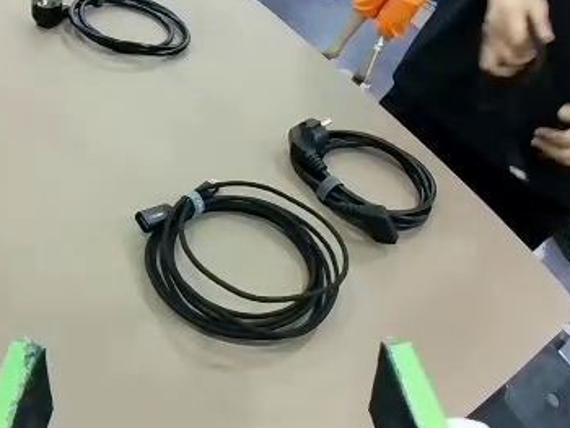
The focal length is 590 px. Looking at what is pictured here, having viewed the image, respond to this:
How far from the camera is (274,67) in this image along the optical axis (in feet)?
2.381

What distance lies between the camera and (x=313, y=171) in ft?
1.854

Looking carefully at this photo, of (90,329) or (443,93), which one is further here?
(443,93)

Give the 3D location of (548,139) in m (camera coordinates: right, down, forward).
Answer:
(0.320, -0.087, 0.661)

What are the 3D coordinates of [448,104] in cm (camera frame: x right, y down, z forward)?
(23.2, -15.0, 79.7)

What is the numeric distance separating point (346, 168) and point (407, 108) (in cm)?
28.5

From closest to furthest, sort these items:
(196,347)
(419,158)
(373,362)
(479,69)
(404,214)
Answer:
(196,347) < (373,362) < (404,214) < (419,158) < (479,69)

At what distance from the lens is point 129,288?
410mm

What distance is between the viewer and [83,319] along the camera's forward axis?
14.84 inches

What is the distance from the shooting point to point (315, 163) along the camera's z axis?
0.562m

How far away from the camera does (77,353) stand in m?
0.356

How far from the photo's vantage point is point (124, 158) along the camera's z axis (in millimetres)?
507

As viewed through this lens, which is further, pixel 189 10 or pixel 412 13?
pixel 412 13

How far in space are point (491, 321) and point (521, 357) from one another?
0.045m

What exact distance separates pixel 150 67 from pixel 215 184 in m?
0.213

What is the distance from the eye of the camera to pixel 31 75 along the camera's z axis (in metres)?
0.552

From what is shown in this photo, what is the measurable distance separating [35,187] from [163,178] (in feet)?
0.372

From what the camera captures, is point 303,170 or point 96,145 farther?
point 303,170

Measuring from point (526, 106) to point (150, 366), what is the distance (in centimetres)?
60.0

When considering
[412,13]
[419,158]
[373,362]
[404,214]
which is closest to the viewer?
[373,362]

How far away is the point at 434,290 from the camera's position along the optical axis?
52.5 centimetres

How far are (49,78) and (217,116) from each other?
0.179 meters

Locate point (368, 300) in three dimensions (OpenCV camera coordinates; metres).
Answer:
(0.071, 0.072, 0.487)
